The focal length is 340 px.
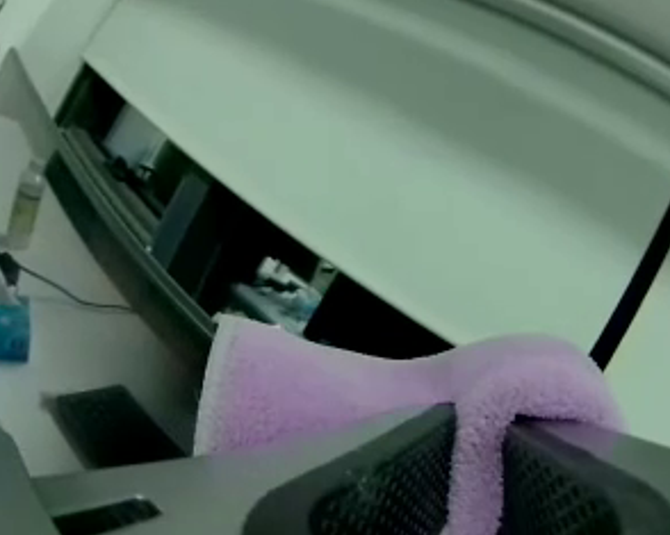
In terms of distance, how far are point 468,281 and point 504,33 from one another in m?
0.478

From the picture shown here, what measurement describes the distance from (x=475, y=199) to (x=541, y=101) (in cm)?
21.7

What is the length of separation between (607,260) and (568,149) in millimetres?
201

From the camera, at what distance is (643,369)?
1.263ft

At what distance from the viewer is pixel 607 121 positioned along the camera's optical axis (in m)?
0.421

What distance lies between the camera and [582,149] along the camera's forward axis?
17.36 inches

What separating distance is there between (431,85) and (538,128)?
0.212 m

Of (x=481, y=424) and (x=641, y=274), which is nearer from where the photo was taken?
(x=481, y=424)

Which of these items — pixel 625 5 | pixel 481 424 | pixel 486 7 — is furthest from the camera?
pixel 486 7

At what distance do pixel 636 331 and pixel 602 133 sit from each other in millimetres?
344

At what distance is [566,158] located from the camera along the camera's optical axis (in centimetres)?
45.3

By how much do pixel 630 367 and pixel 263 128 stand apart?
0.803 meters

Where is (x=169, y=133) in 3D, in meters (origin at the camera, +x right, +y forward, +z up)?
(-0.404, 0.814, 0.299)

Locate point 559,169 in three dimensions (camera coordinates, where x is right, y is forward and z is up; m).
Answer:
(0.351, 0.457, 0.159)

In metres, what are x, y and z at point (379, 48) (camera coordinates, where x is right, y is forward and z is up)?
(0.060, 0.611, 0.427)

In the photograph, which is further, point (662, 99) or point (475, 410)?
point (662, 99)

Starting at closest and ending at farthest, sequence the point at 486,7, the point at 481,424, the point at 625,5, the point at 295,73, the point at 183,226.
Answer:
1. the point at 481,424
2. the point at 625,5
3. the point at 486,7
4. the point at 295,73
5. the point at 183,226

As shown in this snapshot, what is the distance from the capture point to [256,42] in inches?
29.30

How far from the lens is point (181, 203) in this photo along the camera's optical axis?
82.3 cm

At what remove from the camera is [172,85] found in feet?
2.757

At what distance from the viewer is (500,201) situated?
1.634 feet

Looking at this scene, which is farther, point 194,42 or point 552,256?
point 194,42

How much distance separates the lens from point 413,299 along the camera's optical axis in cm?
54.7
